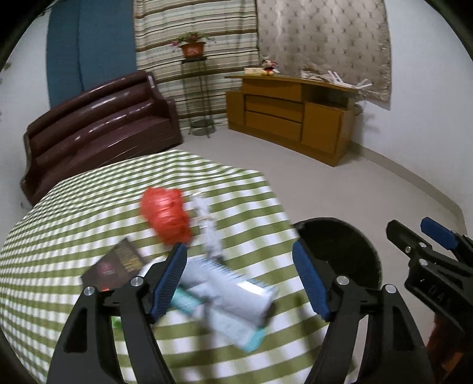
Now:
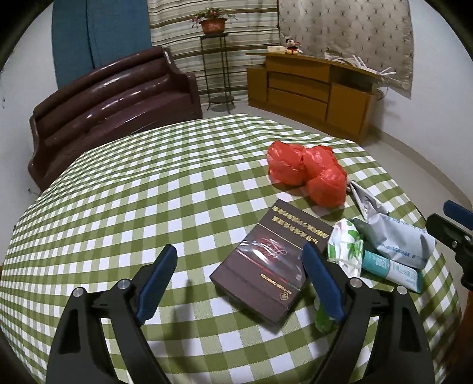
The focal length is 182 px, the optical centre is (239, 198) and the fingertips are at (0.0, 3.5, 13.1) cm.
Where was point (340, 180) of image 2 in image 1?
[176, 222]
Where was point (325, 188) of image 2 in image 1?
[160, 229]
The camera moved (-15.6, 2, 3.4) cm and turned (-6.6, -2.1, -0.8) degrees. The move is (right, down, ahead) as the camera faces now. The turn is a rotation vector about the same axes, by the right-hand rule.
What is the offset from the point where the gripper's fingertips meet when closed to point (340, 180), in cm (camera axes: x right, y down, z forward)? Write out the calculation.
Same point in image 1: (176, 222)
Lens distortion: too large to triangulate
Depth ≈ 14.6 cm
Right of the camera ≈ 9.1 cm
Down from the camera ≈ -1.6 cm
From the fingertips = (right, down, depth) - fingertips = (9.1, -1.6, 14.6) - (0.0, 3.5, 13.1) = (9.1, -5.1, 1.5) cm
Between the fingers? no
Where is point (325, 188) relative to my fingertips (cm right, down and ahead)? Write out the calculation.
Same point in image 1: (160, 229)
Lens distortion: too large to triangulate
Depth ≈ 14.9 cm
Right of the camera ≈ 7.7 cm
Down from the camera ≈ -0.9 cm
From the fingertips = (right, down, depth) - fingertips = (7.7, -0.9, 14.9) - (0.0, 3.5, 13.1) = (7.7, -4.4, 1.8) cm
Between the fingers? no
